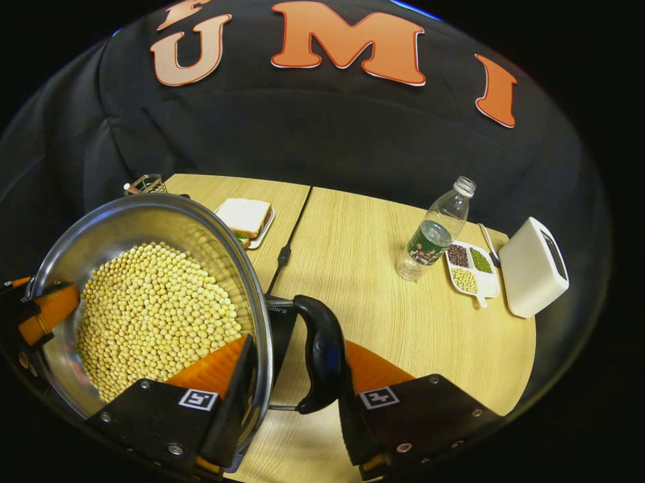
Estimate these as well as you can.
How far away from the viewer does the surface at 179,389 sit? About 4.6 centimeters
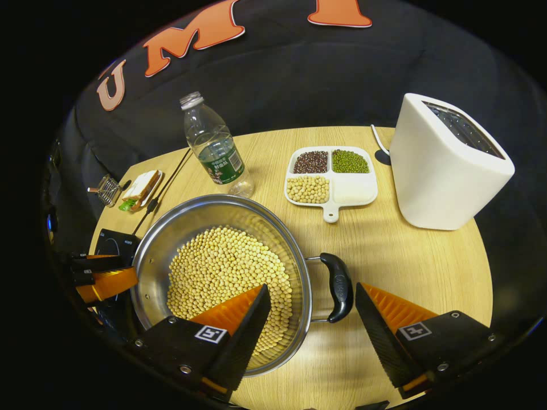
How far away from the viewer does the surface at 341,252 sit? About 20.5 centimeters
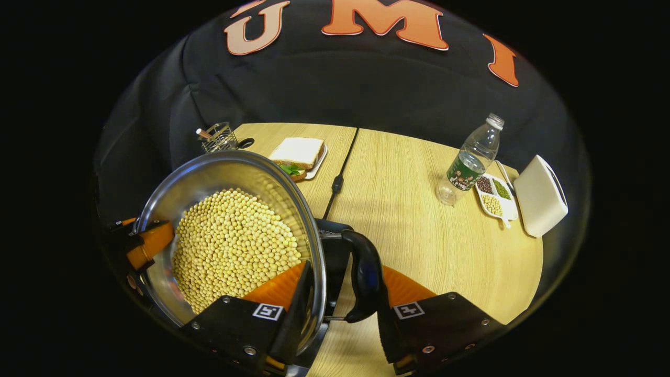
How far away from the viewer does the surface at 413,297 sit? About 7.3 centimeters
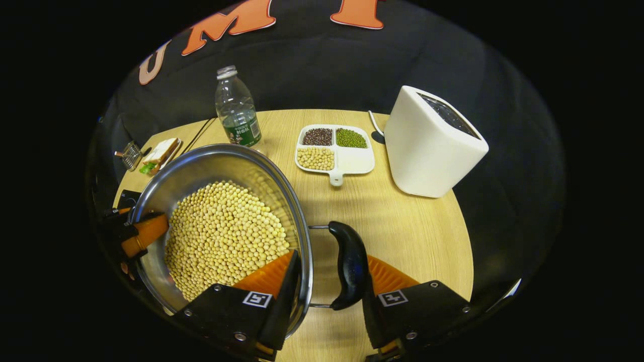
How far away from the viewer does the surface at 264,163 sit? About 15.2 centimeters
